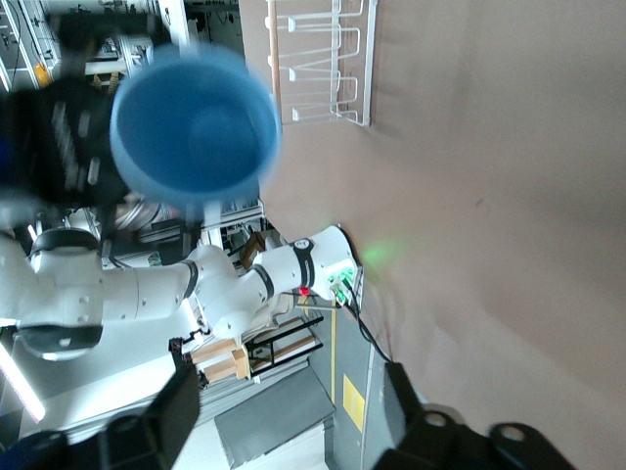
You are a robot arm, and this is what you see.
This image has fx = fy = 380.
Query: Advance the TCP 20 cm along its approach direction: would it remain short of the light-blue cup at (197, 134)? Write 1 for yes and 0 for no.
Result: 0
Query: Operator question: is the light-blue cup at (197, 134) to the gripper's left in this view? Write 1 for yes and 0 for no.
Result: 1
